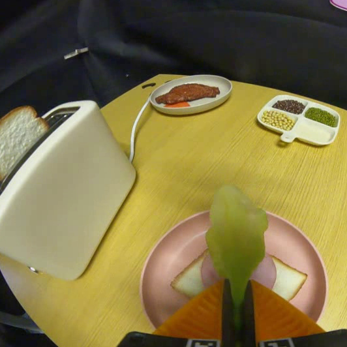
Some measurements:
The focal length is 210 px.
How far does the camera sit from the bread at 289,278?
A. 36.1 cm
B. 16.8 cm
B.
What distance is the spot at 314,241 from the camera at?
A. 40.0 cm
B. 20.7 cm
B.
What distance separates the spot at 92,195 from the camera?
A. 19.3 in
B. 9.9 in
B.
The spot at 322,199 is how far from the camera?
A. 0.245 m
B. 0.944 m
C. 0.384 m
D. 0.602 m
A.
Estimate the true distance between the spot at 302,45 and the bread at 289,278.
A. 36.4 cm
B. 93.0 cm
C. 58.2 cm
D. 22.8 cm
C.
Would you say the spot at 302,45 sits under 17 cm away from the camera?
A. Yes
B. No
B.
